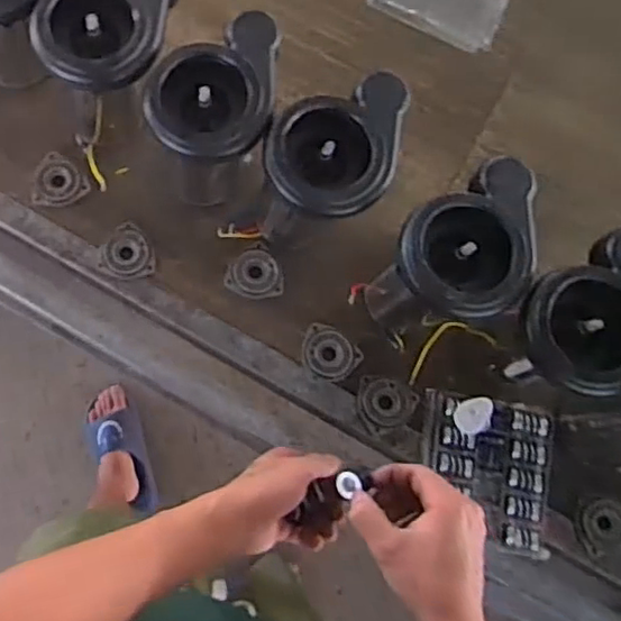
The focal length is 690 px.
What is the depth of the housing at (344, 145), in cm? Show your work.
Endpoints: (397, 77), (263, 237)
Actual size ≈ 22.3 cm
Size in pixels = √((397 − 263)² + (237 − 77)²) = 209 px
Distance from the camera = focal length × actual size ÷ size in pixels = 690 × 22.3 ÷ 209 = 73.6 cm
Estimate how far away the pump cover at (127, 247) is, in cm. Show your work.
Endpoints: (128, 222), (128, 279)
Actual size ≈ 6.7 cm
Size in pixels = 279 − 222 = 57 px
Distance from the camera = focal length × actual size ÷ size in pixels = 690 × 6.7 ÷ 57 = 81.1 cm
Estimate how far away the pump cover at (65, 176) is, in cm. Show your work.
Endpoints: (32, 186), (91, 186)
Actual size ≈ 7.1 cm
Size in pixels = 91 − 32 = 59 px
Distance from the camera = focal length × actual size ÷ size in pixels = 690 × 7.1 ÷ 59 = 83.0 cm
